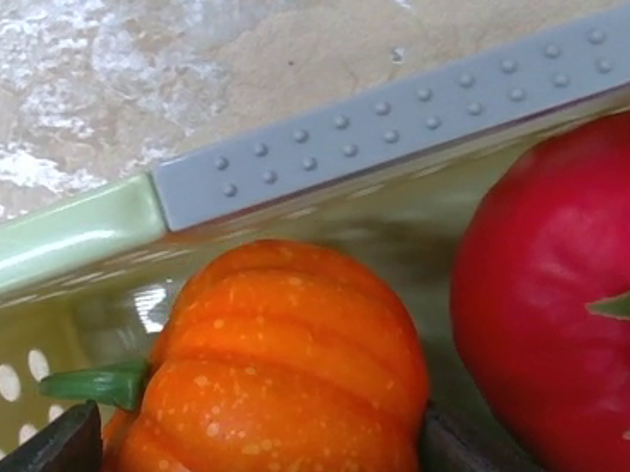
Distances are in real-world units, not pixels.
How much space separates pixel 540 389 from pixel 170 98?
0.385 ft

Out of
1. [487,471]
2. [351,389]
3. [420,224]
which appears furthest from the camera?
[420,224]

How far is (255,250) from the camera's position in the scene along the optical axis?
0.476 feet

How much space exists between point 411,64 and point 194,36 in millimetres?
56

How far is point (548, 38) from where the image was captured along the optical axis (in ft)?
0.36

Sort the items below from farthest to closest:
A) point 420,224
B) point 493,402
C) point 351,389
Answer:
1. point 420,224
2. point 493,402
3. point 351,389

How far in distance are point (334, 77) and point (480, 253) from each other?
7.1 cm

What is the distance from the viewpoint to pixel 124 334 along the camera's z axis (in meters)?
0.20

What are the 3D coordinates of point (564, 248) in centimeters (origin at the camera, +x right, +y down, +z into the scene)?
(4.3, 0.3, 13.2)

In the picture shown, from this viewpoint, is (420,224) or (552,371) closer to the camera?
(552,371)

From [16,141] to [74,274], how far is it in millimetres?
85

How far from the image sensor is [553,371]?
13.5cm

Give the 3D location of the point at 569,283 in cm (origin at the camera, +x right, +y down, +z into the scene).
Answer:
(4.4, 0.8, 13.1)

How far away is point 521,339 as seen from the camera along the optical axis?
137 millimetres

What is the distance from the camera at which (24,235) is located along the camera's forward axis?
0.376ft

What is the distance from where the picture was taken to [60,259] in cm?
11.5

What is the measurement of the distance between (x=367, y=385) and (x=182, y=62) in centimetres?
10.8

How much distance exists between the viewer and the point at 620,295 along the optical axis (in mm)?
128

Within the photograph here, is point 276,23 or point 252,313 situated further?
point 276,23

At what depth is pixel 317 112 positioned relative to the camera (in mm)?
112

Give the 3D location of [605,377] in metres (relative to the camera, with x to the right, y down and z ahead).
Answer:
(0.050, 0.025, 0.131)

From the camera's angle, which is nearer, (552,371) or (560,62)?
(560,62)

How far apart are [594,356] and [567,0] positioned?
0.328 ft
